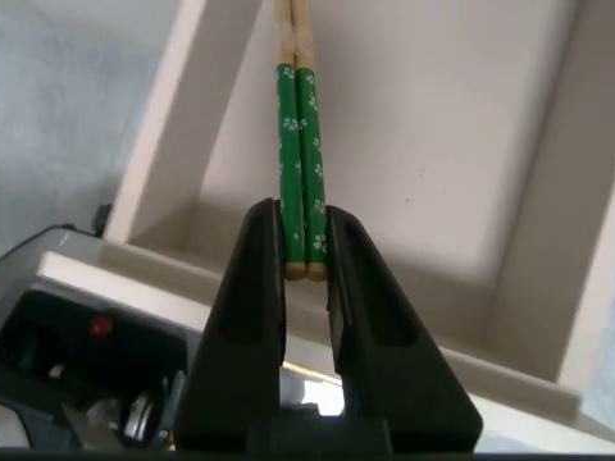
For this image, is the camera closer to the open drawer at (177,141) or not, when compared with pixel (328,51)? Reply YES or NO. YES.
For this image, is the camera closer to pixel (331,141) or not, when compared with pixel (173,286)? Reply YES or NO. NO.
For this image, is the camera closer to pixel (19,301) or not, when compared with pixel (135,99)? Reply YES or NO. YES.
For this image, is the camera closer to pixel (581,260) or not, when compared with pixel (547,252)? Reply YES or NO. YES.
Can you measure pixel (547,252) to the open drawer at (177,141) in cm? Digits only. 32.7
